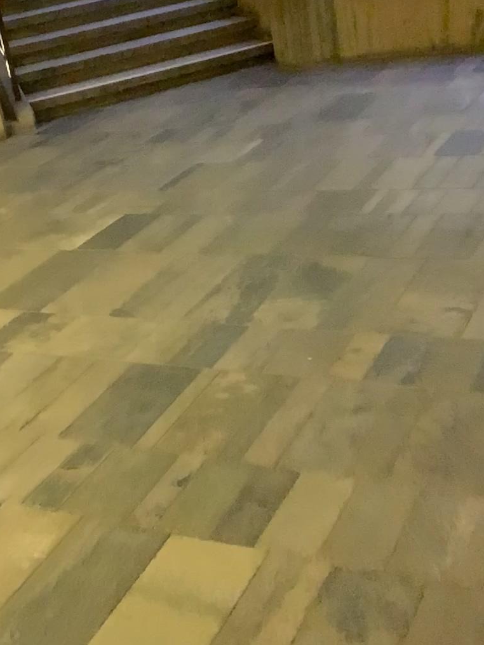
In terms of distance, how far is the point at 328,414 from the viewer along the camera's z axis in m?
2.81

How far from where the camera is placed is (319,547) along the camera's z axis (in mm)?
2287

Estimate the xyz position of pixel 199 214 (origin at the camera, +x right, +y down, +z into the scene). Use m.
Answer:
(-0.19, -0.49, 4.54)

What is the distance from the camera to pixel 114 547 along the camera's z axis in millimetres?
2397

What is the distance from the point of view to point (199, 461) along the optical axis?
2.68 meters

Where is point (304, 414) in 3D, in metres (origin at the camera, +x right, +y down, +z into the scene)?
(0.17, 0.25, 2.82)

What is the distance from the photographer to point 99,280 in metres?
3.98

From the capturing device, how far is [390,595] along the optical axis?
2119mm

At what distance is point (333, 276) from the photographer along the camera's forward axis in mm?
3672

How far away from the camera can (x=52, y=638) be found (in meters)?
2.14

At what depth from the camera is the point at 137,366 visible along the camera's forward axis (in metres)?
3.25
